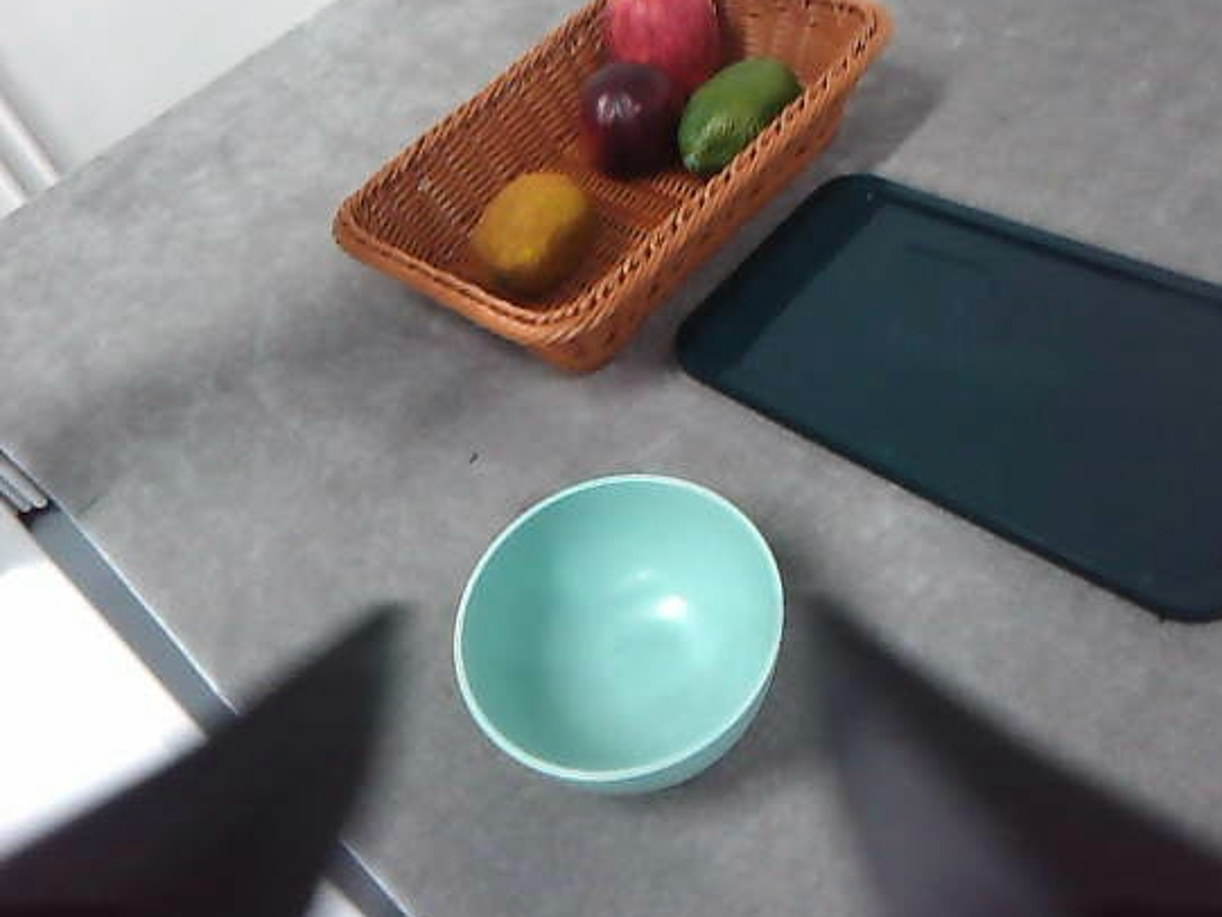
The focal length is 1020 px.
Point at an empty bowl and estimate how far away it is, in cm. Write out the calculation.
Location: (622, 626)
Edges: (583, 787), (653, 474)
Span in pixels = sqrt((653 - 583)^2 + (787 - 474)^2) = 321 px
Actual span ≈ 12.0 cm
Distance = focal length * actual span / span in pixels = 1020 * 12.0 / 321 = 38.1 cm
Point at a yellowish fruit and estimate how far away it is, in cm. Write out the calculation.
Location: (534, 233)
Edges: (491, 275), (579, 187)
Span in pixels = sqrt((579 - 491)^2 + (275 - 187)^2) = 124 px
Actual span ≈ 6.5 cm
Distance = focal length * actual span / span in pixels = 1020 * 6.5 / 124 = 53.5 cm
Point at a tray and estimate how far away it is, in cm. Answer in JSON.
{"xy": [1031, 391], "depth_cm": 44.5}
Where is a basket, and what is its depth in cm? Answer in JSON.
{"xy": [446, 186], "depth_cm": 59.7}
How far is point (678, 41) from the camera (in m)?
0.588
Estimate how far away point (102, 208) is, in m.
0.736
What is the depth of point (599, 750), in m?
0.376
